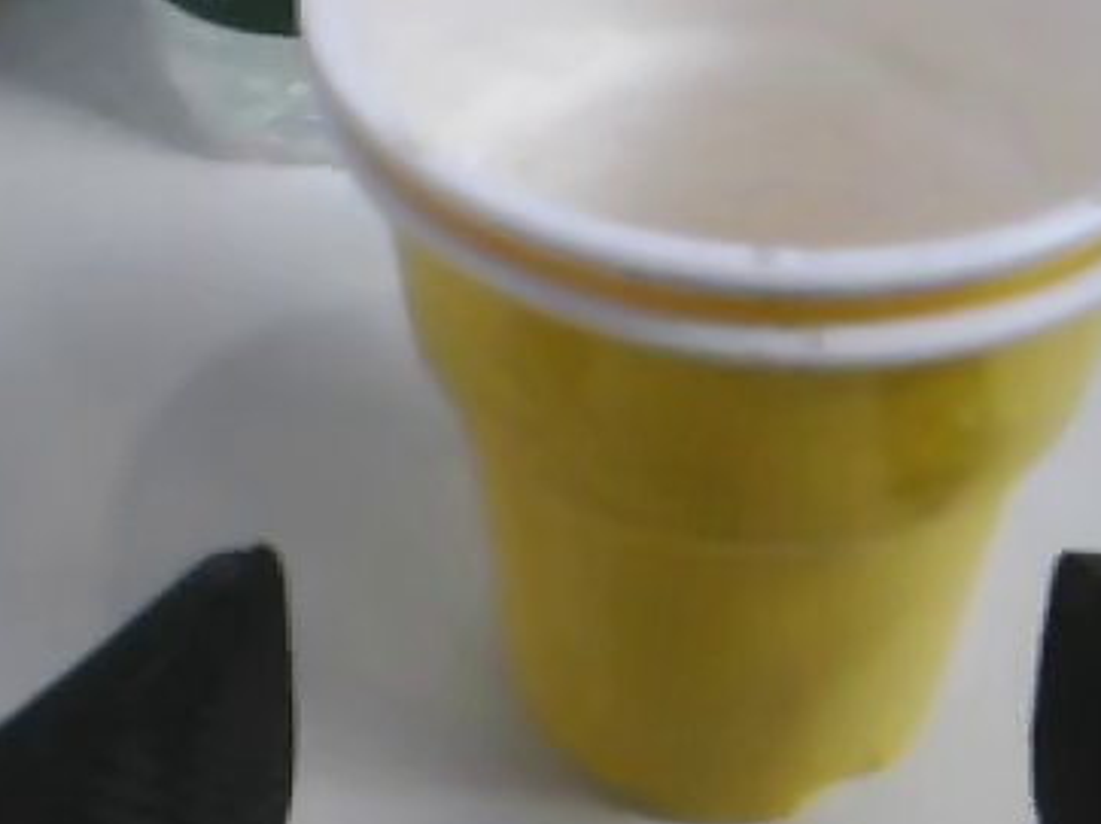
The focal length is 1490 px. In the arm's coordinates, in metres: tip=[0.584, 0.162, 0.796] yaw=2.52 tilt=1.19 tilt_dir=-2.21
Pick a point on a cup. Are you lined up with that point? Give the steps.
Cup: pixel (655, 618)
Spot straight below the gripper: (657, 700)
Offset right in the image ≈ 0.000 m
Offset up in the image ≈ 0.007 m
Image right, in the arm's axes = (cos(yaw), sin(yaw)) = (cos(2.52), sin(2.52)) = (-0.813, 0.582)
Image up, in the arm's axes = (-sin(yaw), cos(yaw)) = (-0.582, -0.813)
Move = offset right × image right + offset up × image up = 0.000 × (-0.813, 0.582) + 0.007 × (-0.582, -0.813) = (-0.004, -0.006) m
New position = tip + move = (0.584, 0.162) + (-0.004, -0.006) = (0.580, 0.156) m
Length of the move = √((-0.004)² + (-0.006)²) = 0.007 m
Lined up (within 0.02 m)? 0.007 < 0.02, so yes
